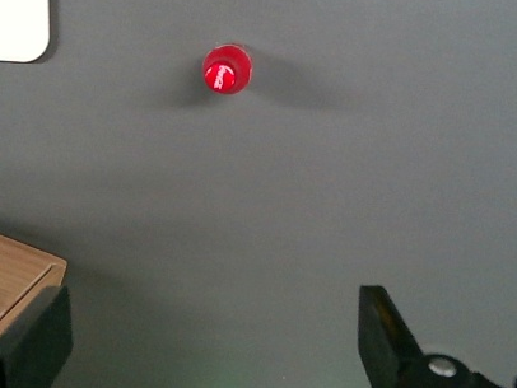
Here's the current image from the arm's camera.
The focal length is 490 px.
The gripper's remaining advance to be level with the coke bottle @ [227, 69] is 29 cm.
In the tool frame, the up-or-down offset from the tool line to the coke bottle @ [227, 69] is 7 cm up.
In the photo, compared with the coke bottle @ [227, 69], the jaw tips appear lower.
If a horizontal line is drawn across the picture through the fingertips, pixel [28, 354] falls below it.
